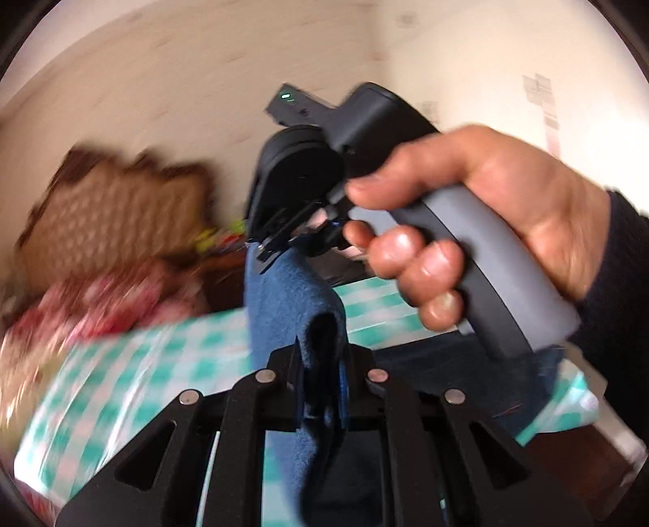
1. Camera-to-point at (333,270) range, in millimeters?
I'd estimate 882 millimeters.
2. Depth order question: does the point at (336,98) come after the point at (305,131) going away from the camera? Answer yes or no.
Yes.
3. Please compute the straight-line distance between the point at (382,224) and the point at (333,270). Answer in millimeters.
Around 757 millimeters, point to point.
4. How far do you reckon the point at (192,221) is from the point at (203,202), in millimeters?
They're about 134 millimeters apart.
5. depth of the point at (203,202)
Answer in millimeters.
Roughly 1377 millimeters from the viewpoint.
